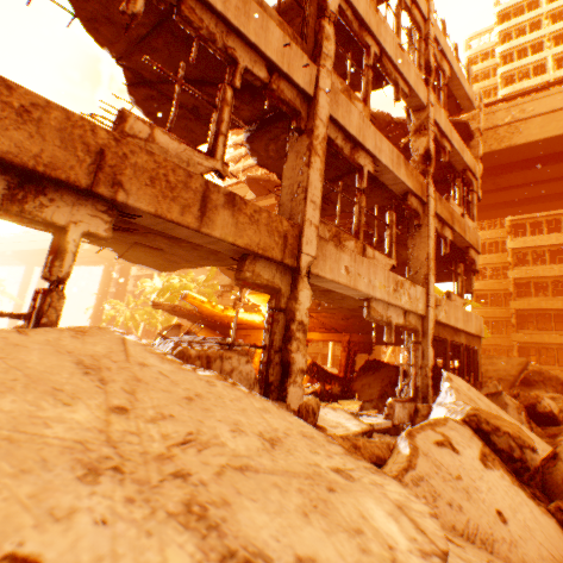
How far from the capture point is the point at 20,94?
319 centimetres

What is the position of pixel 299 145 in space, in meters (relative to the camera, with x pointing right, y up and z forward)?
(0.31, 2.32, 6.26)

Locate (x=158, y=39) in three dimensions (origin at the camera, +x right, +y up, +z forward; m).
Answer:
(-1.94, 3.85, 5.82)

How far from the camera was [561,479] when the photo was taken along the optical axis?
520 cm

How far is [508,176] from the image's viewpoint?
25.4 metres

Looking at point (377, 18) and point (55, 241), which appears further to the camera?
point (377, 18)

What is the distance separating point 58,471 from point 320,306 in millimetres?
10915

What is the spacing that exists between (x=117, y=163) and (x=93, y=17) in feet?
11.7

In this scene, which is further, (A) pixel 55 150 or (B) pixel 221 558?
(A) pixel 55 150

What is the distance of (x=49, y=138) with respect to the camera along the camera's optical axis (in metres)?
3.35

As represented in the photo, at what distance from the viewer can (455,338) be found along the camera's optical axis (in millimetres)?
11182

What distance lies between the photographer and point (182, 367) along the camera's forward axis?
120 inches

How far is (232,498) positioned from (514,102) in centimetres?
2766

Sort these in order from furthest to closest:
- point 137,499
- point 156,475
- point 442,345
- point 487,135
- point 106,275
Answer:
point 106,275 → point 487,135 → point 442,345 → point 156,475 → point 137,499

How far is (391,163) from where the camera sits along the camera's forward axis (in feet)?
27.6

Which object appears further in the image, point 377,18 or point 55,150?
point 377,18

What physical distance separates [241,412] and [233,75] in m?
4.54

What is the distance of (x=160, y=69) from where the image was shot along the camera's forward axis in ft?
14.3

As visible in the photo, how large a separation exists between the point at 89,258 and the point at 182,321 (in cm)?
2029

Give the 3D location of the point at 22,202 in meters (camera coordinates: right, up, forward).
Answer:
(-2.19, 0.68, 3.31)

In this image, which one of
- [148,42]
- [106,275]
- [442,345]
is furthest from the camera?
[106,275]

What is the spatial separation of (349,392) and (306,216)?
8.86 meters

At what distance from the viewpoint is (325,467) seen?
2233mm
